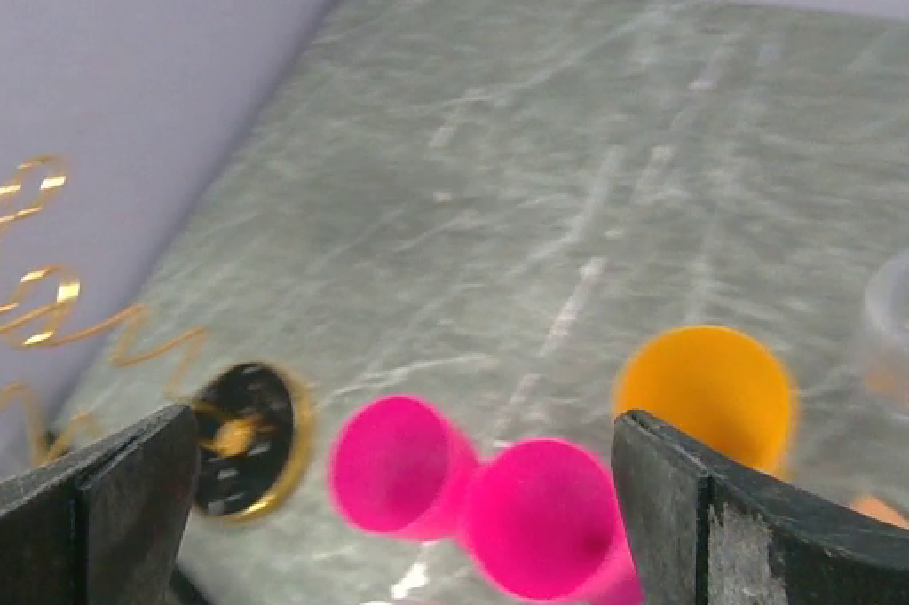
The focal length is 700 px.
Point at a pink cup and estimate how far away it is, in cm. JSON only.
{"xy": [402, 471], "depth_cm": 46.2}
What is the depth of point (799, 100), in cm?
55.8
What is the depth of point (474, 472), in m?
0.416
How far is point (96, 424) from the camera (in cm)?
78.5
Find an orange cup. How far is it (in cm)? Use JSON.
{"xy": [709, 378], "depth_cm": 38.7}
